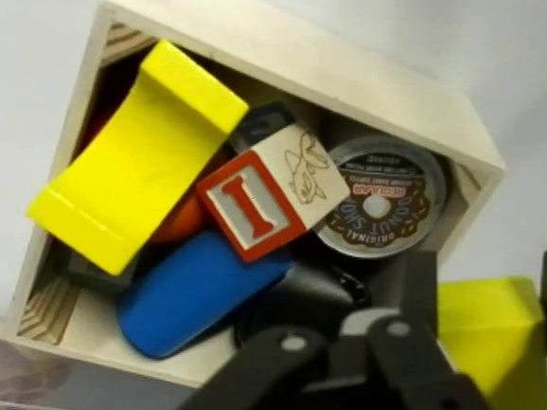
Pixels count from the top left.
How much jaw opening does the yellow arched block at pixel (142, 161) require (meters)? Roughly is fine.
0.03 m
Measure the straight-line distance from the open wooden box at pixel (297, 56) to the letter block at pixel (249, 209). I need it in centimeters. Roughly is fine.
5 cm
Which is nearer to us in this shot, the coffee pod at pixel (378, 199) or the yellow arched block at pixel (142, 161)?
the yellow arched block
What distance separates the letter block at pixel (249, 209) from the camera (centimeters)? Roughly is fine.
22 cm
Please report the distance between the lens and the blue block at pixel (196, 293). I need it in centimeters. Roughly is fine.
24 cm
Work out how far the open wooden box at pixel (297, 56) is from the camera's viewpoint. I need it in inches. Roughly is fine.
9 in
